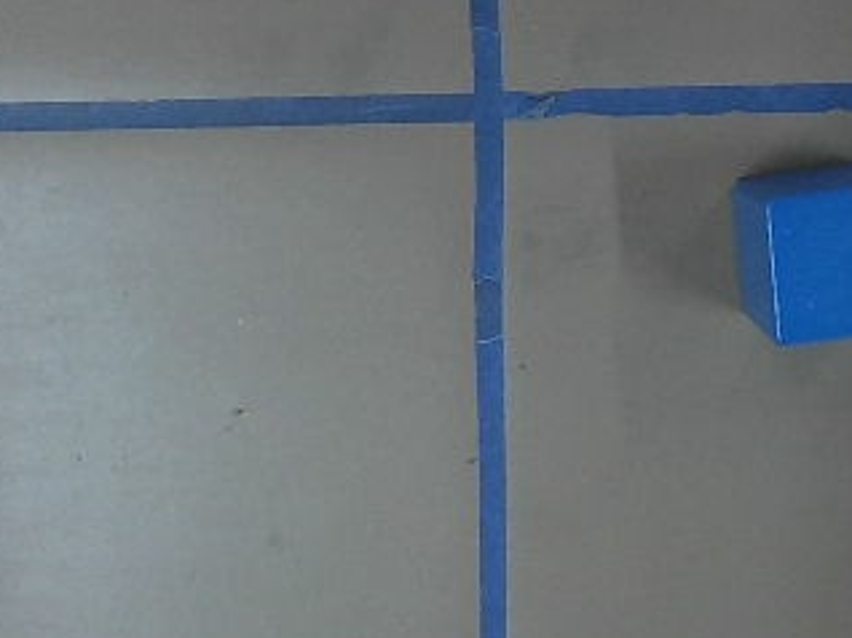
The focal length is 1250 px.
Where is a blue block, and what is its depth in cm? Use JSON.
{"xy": [831, 237], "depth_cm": 39.5}
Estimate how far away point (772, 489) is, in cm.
47.1
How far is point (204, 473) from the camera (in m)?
0.47
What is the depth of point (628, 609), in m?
0.48
